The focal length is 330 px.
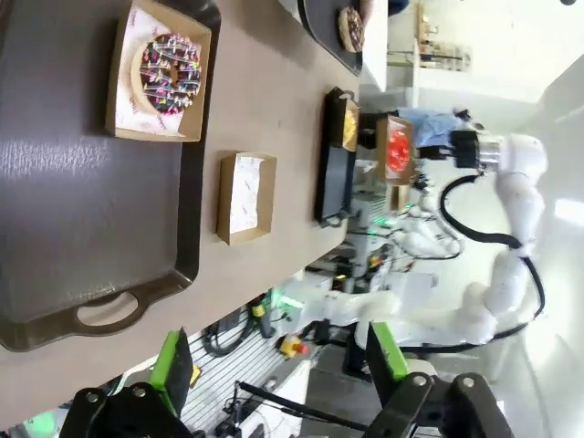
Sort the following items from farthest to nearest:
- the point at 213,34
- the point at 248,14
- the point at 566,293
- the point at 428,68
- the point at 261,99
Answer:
the point at 428,68
the point at 566,293
the point at 261,99
the point at 248,14
the point at 213,34

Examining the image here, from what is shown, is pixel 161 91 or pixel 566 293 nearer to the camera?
pixel 161 91

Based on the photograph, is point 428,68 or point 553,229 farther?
point 428,68

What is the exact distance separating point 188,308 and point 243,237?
6.10 inches

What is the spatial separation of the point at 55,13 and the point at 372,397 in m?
4.700

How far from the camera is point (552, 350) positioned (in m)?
2.220

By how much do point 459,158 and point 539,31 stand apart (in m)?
4.518

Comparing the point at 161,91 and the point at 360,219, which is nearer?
the point at 161,91

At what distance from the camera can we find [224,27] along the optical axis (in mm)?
426

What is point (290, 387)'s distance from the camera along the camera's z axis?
1.250 metres

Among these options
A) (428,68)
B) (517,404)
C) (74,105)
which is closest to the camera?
(74,105)

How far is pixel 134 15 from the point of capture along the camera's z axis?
0.269 meters

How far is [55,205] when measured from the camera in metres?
0.258

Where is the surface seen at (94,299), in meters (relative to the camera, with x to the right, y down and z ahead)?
(-0.219, 0.085, 0.315)

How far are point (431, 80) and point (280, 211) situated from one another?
162.71 inches

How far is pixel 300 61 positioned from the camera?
65.9 cm

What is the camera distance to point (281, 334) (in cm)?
116.9

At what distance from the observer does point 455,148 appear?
660 millimetres

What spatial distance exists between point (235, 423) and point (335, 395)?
3.797m

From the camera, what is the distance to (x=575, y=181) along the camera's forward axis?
2.364 metres

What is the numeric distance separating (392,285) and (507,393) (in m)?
2.152

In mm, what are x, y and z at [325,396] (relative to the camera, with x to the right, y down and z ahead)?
(467, 2407, 4146)

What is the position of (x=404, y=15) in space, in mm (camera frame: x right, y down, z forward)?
(1647, -3035, 3945)
